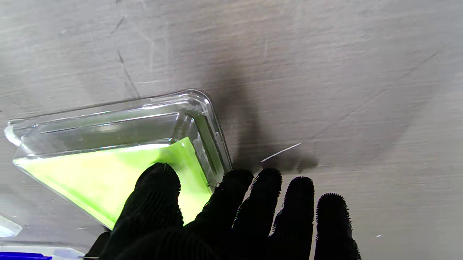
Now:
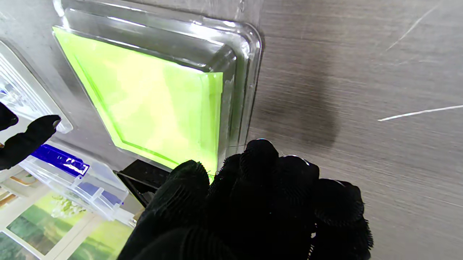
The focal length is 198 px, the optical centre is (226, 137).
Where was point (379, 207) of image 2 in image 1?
hidden
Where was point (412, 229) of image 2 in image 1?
hidden
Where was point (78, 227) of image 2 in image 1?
out of view
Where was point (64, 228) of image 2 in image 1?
out of view
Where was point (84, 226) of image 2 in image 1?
out of view
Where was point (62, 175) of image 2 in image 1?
out of view
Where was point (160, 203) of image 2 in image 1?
on the gripper
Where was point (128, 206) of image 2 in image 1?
out of view
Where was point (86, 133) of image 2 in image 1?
[38, 228]
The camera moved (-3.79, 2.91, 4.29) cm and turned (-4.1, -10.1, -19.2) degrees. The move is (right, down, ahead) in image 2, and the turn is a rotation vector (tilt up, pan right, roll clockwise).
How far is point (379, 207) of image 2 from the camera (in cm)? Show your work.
Match in image 1: hidden, so can't triangulate
Depth by eye: about 15.6 cm
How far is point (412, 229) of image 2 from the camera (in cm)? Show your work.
Match in image 1: hidden, so can't triangulate
Depth by eye: about 15.9 cm
